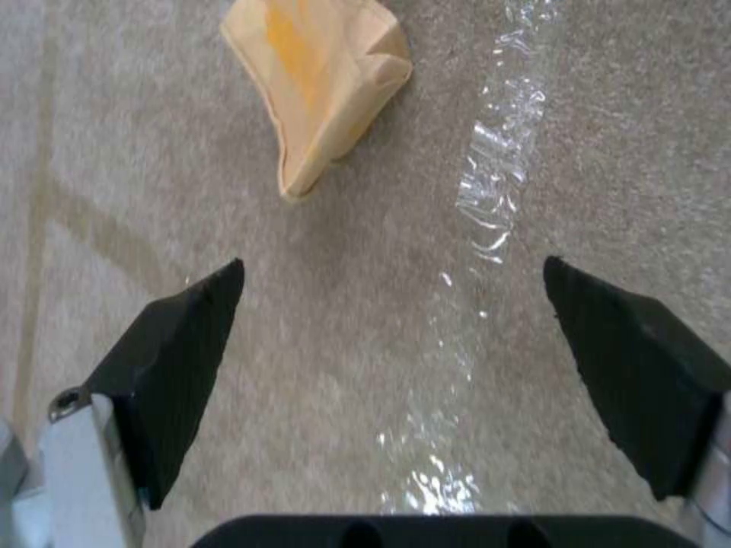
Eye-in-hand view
Say how far the spot at pixel column 72, row 353 is from the spot at pixel column 460, row 132. Report lengths in centimeters. Leave out the unit. -> 51.2
Report the depth value at the spot at pixel column 460, row 132. Report lengths in centimeters. Leave out the unit. -> 25.9
How far is the spot at pixel column 459, row 28 from me, looking through this camera in centimeters? Leave out the unit. -> 25.6
